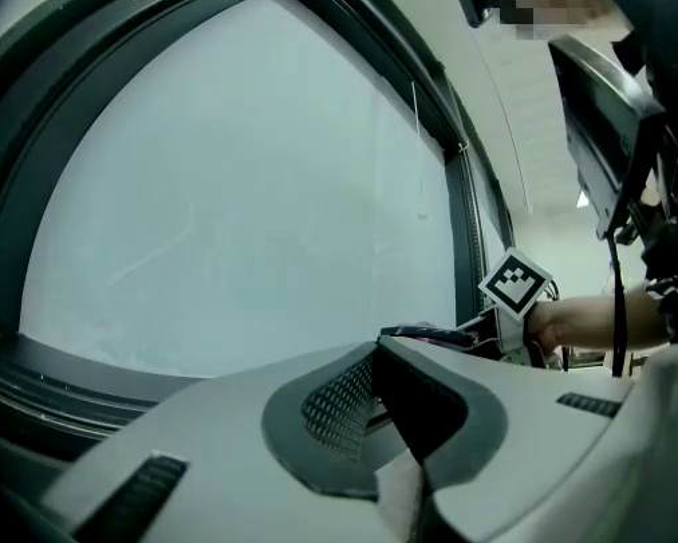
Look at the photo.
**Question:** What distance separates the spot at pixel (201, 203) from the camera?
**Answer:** It's 18.3 centimeters away.

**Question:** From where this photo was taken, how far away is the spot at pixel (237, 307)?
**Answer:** Roughly 20.2 centimeters.

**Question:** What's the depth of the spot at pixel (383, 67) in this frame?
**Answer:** Somewhere near 36.7 centimeters.

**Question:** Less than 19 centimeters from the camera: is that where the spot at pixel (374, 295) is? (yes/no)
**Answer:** No.

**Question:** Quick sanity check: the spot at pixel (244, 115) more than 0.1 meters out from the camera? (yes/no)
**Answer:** Yes.

